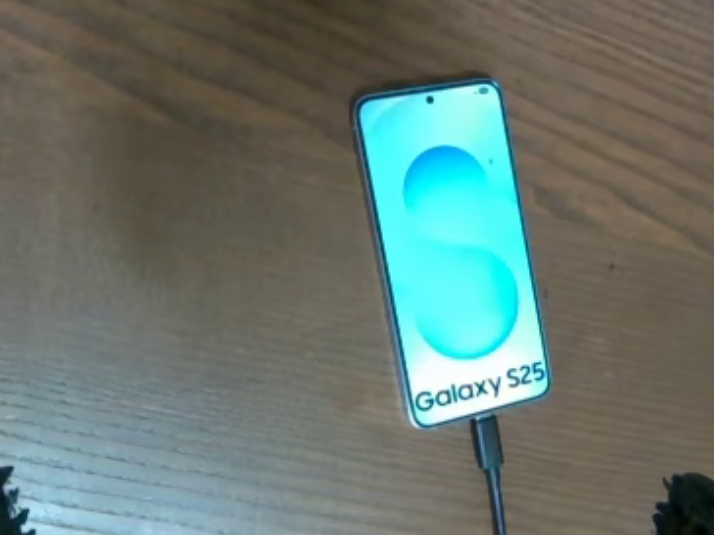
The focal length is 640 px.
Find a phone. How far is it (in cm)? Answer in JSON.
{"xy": [428, 126], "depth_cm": 27.4}
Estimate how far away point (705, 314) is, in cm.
32.2
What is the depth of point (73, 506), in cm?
24.9
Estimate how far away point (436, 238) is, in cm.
27.6
